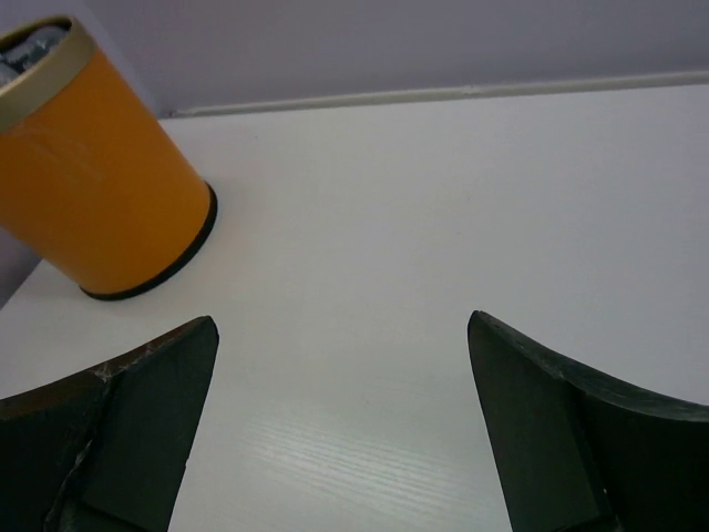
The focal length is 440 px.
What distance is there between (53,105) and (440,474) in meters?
0.48

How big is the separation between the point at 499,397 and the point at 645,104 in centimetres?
54.5

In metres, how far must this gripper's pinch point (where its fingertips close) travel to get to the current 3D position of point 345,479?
0.26

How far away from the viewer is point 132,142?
19.29 inches

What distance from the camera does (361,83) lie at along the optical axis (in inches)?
27.53

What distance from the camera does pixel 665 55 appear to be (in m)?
0.53

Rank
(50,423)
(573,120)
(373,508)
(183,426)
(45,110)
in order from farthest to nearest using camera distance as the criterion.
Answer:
(573,120), (45,110), (373,508), (183,426), (50,423)

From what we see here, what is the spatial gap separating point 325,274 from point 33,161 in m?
0.31

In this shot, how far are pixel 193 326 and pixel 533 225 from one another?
0.40 meters

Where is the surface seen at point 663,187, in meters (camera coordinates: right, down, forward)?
(0.306, -0.081, 0.433)

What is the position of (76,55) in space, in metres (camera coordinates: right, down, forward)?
(-0.277, -0.211, 0.428)

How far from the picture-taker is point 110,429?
0.286 ft

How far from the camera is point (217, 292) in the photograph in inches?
20.78

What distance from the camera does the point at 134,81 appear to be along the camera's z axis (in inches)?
32.99

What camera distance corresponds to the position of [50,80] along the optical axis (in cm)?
40.5

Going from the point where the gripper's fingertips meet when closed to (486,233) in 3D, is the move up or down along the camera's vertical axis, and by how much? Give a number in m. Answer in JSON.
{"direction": "up", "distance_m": 0.057}

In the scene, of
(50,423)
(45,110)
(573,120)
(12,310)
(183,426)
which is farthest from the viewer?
(12,310)

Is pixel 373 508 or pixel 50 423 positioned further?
pixel 373 508

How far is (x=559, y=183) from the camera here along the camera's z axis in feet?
1.56

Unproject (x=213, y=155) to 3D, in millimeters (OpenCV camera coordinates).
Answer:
(-237, -187, 720)

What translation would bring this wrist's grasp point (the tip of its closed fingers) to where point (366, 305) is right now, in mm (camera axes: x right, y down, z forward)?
(15, 18, 304)

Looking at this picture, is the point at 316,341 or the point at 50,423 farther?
the point at 316,341

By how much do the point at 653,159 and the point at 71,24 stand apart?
63.5cm

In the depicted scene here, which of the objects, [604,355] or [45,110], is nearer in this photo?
[604,355]

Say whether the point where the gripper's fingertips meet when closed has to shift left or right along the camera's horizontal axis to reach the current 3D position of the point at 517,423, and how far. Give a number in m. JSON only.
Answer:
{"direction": "right", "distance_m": 0.044}

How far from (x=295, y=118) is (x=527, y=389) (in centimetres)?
69.0

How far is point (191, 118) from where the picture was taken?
837 millimetres
